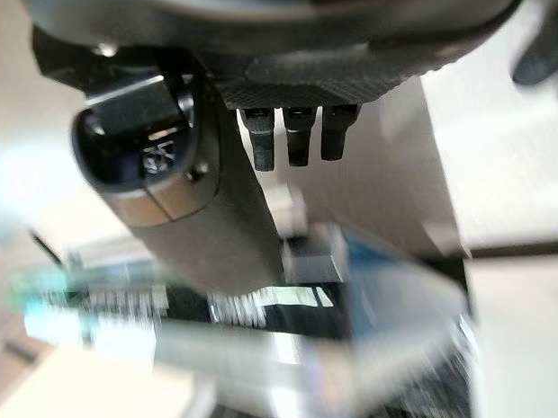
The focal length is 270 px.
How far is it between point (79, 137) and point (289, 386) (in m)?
0.164

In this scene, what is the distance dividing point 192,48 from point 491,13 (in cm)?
5.1

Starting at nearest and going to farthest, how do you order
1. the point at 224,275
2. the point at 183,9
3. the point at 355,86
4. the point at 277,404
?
the point at 183,9 → the point at 355,86 → the point at 224,275 → the point at 277,404

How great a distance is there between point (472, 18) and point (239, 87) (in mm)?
45

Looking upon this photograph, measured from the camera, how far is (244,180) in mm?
75

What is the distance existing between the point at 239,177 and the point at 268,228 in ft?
0.112

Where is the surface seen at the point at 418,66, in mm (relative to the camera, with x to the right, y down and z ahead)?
(27, -28, 54)

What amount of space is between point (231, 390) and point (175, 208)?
0.525ft

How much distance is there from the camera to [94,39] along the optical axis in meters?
0.044

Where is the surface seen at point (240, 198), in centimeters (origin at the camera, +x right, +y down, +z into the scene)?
(-1.0, -0.3, 7.3)

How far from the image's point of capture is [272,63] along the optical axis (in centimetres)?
5.1

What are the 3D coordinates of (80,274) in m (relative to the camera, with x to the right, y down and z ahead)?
(-0.207, 0.069, 0.280)

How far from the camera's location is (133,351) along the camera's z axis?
202mm

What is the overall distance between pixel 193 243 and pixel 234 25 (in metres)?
0.050

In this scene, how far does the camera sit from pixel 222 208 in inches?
2.63

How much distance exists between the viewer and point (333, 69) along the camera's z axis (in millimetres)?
53

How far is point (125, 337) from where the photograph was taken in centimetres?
20.6

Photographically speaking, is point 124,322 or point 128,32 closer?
point 128,32

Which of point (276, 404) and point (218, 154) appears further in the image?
point (276, 404)

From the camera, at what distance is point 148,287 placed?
0.726 ft

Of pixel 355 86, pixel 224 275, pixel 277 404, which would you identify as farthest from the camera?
pixel 277 404

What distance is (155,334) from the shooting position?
0.197 meters
